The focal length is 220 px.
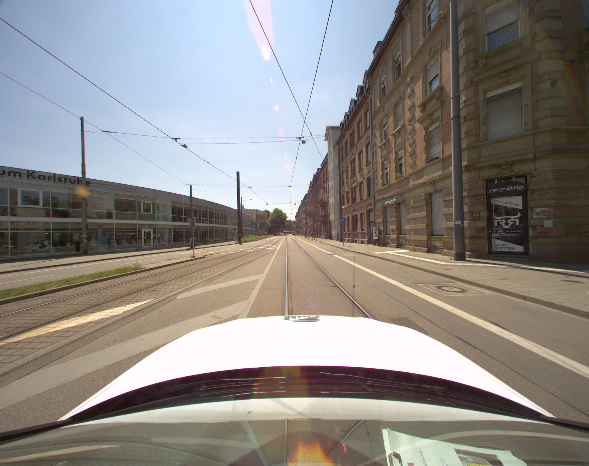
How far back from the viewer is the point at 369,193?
21.9m

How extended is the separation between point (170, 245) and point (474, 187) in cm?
3121

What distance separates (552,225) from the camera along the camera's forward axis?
319 inches

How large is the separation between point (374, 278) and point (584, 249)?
8.25 m

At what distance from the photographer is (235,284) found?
21.5 ft

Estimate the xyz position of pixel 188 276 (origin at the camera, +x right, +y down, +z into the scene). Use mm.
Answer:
(-3970, 1606, 7982)

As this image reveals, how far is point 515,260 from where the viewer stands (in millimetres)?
8480

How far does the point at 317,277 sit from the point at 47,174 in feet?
84.9

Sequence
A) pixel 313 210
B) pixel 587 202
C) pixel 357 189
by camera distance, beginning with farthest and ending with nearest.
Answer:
pixel 313 210, pixel 357 189, pixel 587 202

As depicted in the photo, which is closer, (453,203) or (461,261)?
(461,261)

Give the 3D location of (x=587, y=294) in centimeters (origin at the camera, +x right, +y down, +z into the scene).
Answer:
(610, 130, 465)

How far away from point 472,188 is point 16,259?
31.3 metres

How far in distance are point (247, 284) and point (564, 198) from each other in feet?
38.2

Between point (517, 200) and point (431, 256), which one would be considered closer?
point (517, 200)

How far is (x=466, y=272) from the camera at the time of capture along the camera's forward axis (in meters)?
7.16

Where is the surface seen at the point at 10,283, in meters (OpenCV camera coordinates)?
(-11.04, 1.95, 8.46)

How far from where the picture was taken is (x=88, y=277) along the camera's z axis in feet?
26.2

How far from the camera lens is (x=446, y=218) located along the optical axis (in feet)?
36.1

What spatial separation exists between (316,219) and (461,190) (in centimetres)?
4985

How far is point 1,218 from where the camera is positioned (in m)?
17.0

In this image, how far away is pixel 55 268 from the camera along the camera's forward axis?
13366 millimetres

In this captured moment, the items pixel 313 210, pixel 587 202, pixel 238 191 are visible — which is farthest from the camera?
pixel 313 210

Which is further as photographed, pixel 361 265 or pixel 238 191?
pixel 238 191
